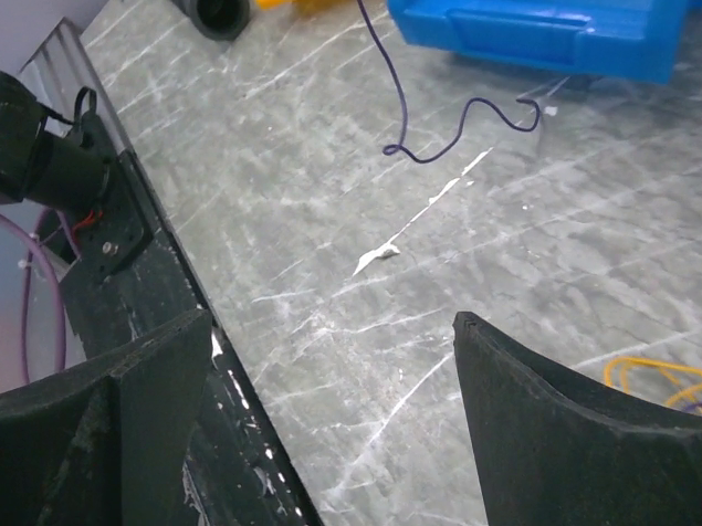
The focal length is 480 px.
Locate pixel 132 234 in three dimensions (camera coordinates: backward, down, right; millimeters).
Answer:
(-411, -24, -189)

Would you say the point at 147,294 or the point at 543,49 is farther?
the point at 147,294

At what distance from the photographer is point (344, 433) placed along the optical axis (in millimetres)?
284

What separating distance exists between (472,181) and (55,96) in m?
0.52

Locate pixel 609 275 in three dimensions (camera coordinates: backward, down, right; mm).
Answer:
(-241, 6, 130)

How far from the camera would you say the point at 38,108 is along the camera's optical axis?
37.9 cm

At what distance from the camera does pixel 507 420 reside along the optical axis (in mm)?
98

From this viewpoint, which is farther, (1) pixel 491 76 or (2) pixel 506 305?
(1) pixel 491 76

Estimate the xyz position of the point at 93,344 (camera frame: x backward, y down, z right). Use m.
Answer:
(-0.404, 0.069, -0.218)

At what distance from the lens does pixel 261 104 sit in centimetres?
39.5

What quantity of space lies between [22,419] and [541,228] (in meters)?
0.25

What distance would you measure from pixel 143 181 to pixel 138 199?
20 mm

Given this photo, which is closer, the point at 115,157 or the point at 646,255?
the point at 646,255

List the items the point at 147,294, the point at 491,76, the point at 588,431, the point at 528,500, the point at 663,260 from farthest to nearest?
the point at 147,294, the point at 491,76, the point at 663,260, the point at 528,500, the point at 588,431

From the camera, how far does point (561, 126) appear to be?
27.3cm

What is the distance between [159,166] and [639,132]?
0.38 metres

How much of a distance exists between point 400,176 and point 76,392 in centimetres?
25.9

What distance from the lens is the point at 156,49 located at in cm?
49.0

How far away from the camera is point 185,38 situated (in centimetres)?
47.1

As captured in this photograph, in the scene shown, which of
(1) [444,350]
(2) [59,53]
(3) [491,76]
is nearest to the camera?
(1) [444,350]

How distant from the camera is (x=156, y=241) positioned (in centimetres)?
40.6

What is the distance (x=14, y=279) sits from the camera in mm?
492

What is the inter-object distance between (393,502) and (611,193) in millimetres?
202
